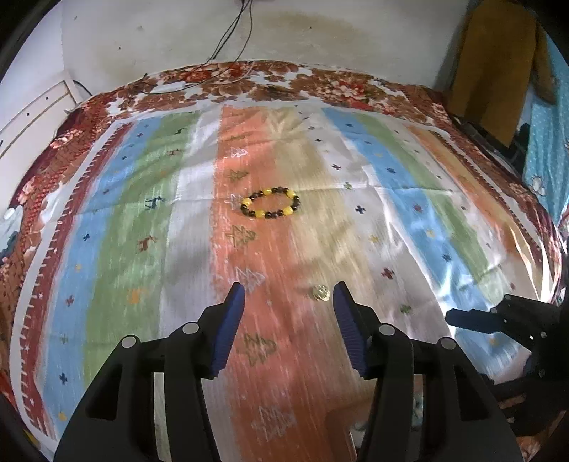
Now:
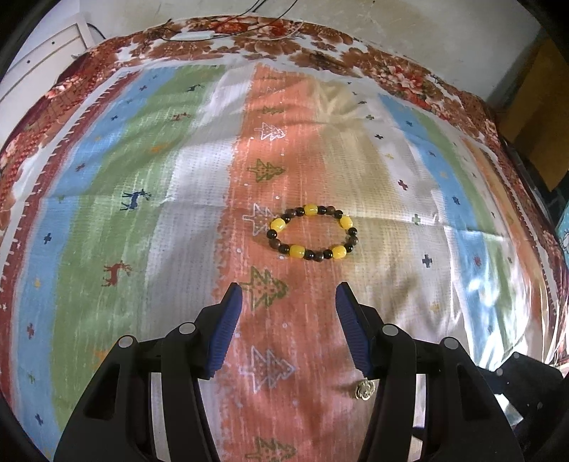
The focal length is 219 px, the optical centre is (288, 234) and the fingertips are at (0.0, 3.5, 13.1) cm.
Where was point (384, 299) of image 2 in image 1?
[326, 235]
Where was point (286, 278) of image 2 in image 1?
[254, 229]
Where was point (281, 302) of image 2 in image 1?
[253, 242]
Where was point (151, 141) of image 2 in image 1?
[158, 169]
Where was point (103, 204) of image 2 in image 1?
[132, 208]
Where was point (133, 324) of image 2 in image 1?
[159, 269]
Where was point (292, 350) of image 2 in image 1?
[262, 267]
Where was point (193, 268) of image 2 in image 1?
[197, 230]
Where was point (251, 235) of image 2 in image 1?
[230, 209]
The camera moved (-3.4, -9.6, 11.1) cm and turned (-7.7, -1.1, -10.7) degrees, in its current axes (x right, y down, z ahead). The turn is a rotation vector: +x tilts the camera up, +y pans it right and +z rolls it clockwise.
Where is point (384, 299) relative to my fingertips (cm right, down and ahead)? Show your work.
Match in image 1: (326, 235)
Lens distortion: too large to triangulate
Estimated depth ≈ 19.8 cm
Right of the camera ≈ 9.6 cm
Down from the camera ≈ 6.5 cm
Offset = (right, down, depth) − fingertips = (9.6, 6.5, 19.8) − (0.0, 3.5, 13.1) = (9.6, 3.0, 6.7) cm
Would closing now pinch that exact spot? no
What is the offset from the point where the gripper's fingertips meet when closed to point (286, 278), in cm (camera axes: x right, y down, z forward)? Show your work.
Match in image 1: (254, 229)
Lens distortion: small
With the camera's turn undone = (254, 229) rotated by (7.7, 1.1, 10.7) degrees = (262, 194)
Shift in y = 194 − 278 = -84 px
Pixels from centre = 194 − 234 = -40 px
Depth = (focal length × move down − pixels from centre × move ahead) ÷ shift = (219 × (-9.6) − (-40) × 11.1) ÷ (-84) = (-2102.4 − (-444)) ÷ (-84) = -1658.4 ÷ (-84) = 19.7 cm
Right of the camera = (x − centre x) × depth ÷ focal length = (286 − 288) × 19.7 ÷ 219 = -0.2 cm
Down from the camera = (y − centre y) × depth ÷ focal length = (278 − 234) × 19.7 ÷ 219 = 4.0 cm
Offset = (right, down, depth) − fingertips = (-0.2, 4.0, 19.7) − (0.0, 3.5, 13.1) = (-0.2, 0.5, 6.6) cm
Would closing now pinch that exact spot? no
